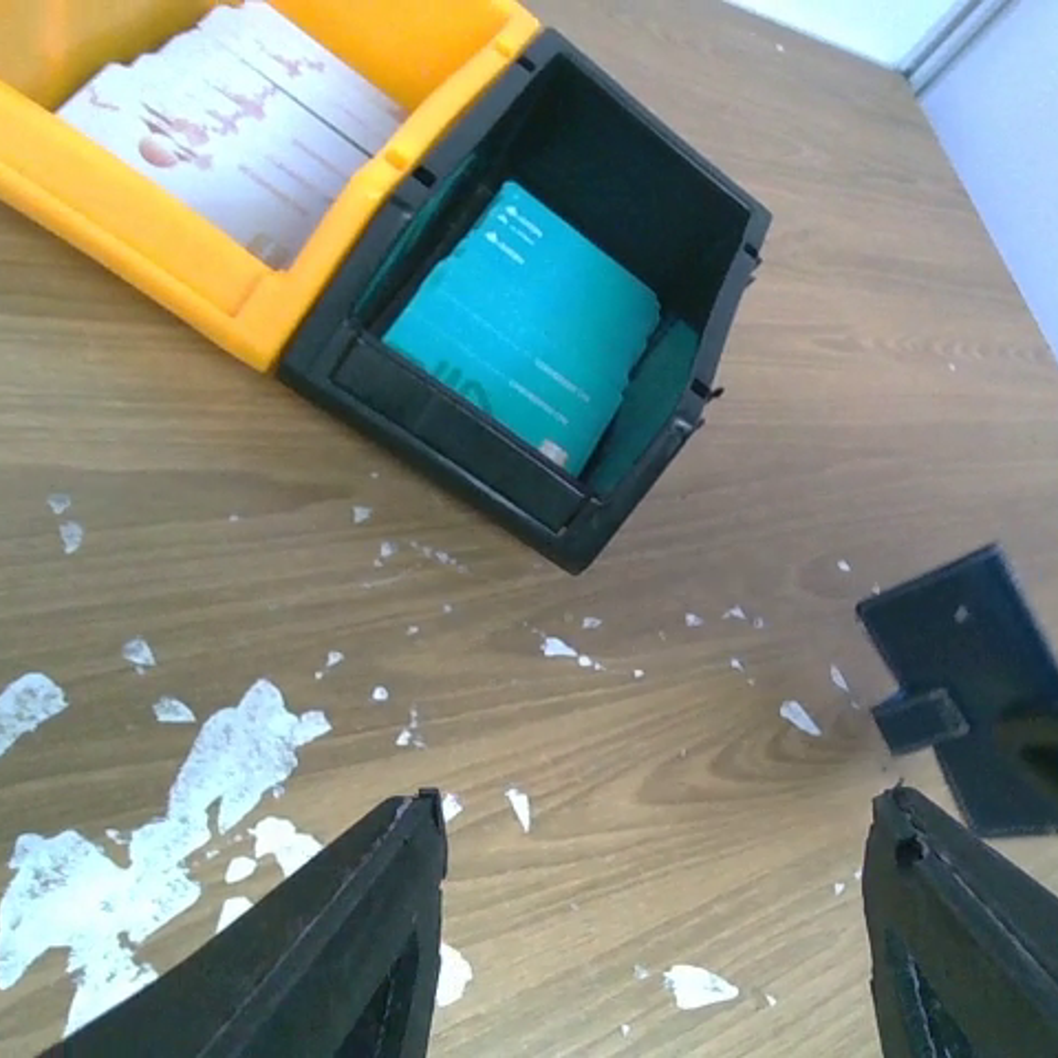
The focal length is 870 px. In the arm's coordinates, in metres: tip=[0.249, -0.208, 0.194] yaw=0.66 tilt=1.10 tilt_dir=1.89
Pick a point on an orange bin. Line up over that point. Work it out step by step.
Orange bin: at (20, 56)
Where the gripper would land: (272, 973)
Gap right in the image ≈ -0.133 m
Gap up in the image ≈ 0.240 m
Image right, in the arm's axes = (cos(yaw), sin(yaw)) = (cos(0.66), sin(0.66)) = (0.790, 0.613)
Image up, in the arm's axes = (-sin(yaw), cos(yaw)) = (-0.613, 0.790)
Move = gap right · image right + gap up · image up = -0.133 · (0.790, 0.613) + 0.240 · (-0.613, 0.790) = (-0.252, 0.108) m
New position = tip + move = (0.249, -0.208) + (-0.252, 0.108) = (-0.003, -0.100) m
Length of the move = √((-0.252)² + 0.108²) = 0.274 m
Lined up before moving (within 0.02 m)? 0.274 ≥ 0.02, so no
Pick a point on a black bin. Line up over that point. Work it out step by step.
Black bin: at (554, 126)
Where the gripper would land: (272, 973)
Gap right in the image ≈ 0.034 m
Gap up in the image ≈ 0.320 m
Image right, in the arm's axes = (cos(yaw), sin(yaw)) = (cos(0.66), sin(0.66)) = (0.790, 0.613)
Image up, in the arm's axes = (-sin(yaw), cos(yaw)) = (-0.613, 0.790)
Move = gap right · image right + gap up · image up = 0.034 · (0.790, 0.613) + 0.320 · (-0.613, 0.790) = (-0.169, 0.274) m
New position = tip + move = (0.249, -0.208) + (-0.169, 0.274) = (0.080, 0.066) m
Length of the move = √((-0.169)² + 0.274²) = 0.322 m
Lined up before moving (within 0.02 m)? 0.322 ≥ 0.02, so no
